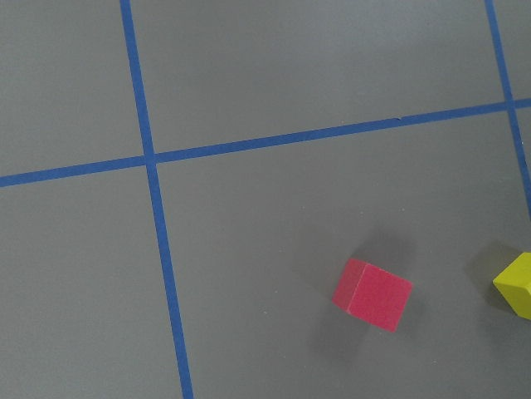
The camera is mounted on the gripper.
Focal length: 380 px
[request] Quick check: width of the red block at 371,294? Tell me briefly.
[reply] The red block at 371,294 has a width of 2.6 in.
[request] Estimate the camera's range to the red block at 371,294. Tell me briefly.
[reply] The red block at 371,294 lies at roughly 13.9 in from the camera.
